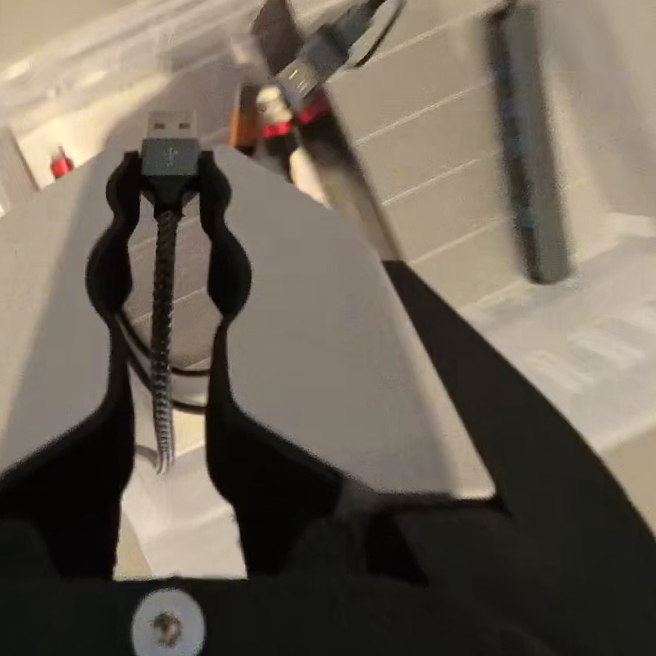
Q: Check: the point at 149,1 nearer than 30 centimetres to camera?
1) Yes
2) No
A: 1)
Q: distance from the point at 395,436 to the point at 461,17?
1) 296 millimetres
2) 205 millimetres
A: 1)
